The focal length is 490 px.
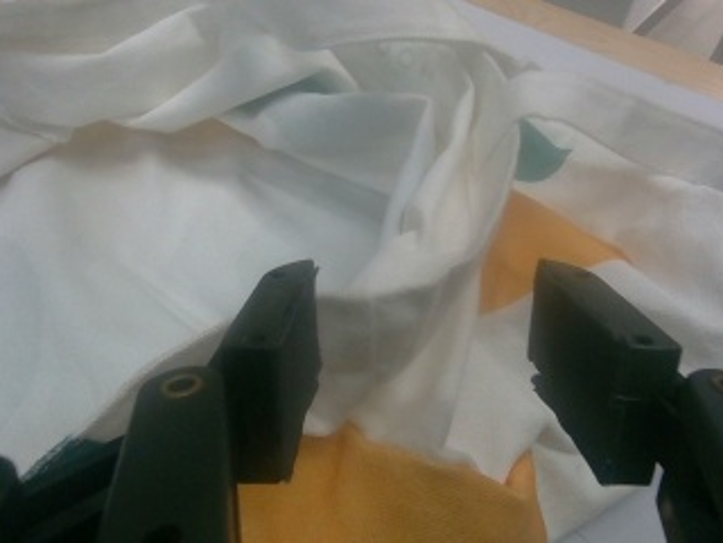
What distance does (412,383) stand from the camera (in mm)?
123

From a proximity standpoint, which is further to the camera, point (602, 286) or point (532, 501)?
point (532, 501)

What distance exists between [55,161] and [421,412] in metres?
0.222

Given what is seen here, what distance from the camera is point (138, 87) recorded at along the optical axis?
0.237 metres

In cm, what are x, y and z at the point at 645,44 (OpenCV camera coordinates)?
(24.0, -19.3, 40.4)

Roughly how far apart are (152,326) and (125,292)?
0.021 meters

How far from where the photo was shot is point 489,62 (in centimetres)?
19.7

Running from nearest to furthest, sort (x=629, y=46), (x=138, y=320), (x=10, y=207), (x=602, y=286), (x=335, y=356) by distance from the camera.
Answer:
(x=602, y=286) < (x=335, y=356) < (x=138, y=320) < (x=10, y=207) < (x=629, y=46)

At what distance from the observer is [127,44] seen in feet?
0.750

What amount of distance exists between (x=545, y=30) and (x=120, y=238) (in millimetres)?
382

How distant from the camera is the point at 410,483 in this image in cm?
12.7

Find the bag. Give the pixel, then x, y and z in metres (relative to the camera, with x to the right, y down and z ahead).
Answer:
(129, 227), at (-0.105, -0.020, 0.227)

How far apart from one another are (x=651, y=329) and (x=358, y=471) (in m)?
0.085

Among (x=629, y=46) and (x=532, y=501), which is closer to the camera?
(x=532, y=501)

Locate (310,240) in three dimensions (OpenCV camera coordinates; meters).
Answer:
(-0.023, -0.014, 0.222)

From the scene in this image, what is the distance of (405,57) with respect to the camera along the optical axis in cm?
21.6

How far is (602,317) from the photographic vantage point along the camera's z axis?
77 mm

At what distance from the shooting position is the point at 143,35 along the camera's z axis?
0.756ft
